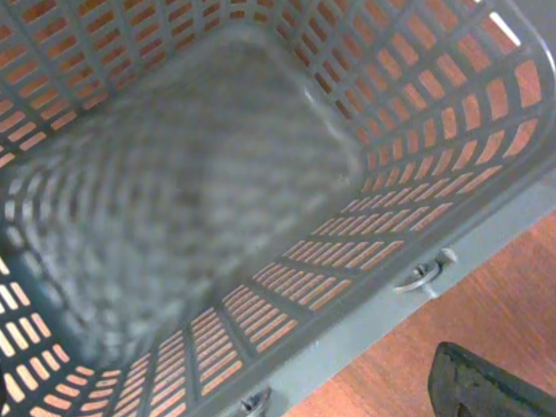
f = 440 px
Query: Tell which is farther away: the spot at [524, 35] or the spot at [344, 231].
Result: The spot at [344, 231] is more distant.
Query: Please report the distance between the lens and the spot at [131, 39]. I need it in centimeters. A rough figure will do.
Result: I'd say 38 cm.
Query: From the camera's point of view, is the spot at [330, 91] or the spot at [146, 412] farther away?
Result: The spot at [330, 91] is the more distant one.
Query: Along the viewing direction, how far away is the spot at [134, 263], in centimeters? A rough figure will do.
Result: Close to 42 cm.
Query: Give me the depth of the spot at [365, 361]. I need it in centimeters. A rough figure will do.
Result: Close to 48 cm.
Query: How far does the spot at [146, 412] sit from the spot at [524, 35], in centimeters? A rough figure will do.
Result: About 30 cm.
